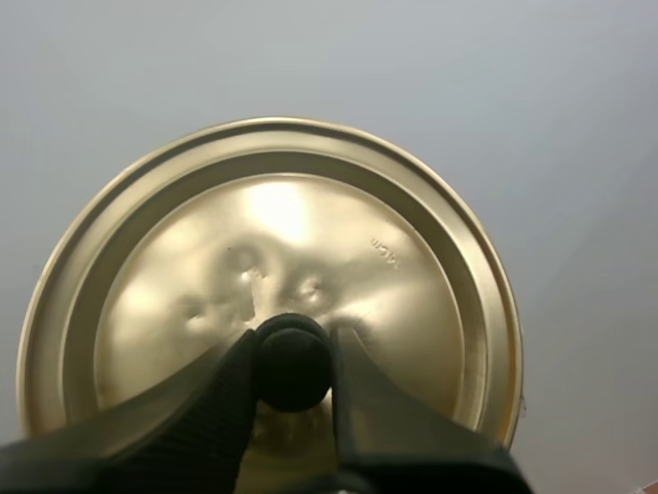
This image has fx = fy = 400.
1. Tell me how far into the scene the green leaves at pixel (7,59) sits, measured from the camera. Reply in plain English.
I don't see the green leaves anywhere in the frame.
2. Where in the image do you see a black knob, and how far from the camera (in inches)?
(293,364), 4.5 in
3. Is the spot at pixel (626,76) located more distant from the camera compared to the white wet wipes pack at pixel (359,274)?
There isn't a white wet wipes pack in this view.
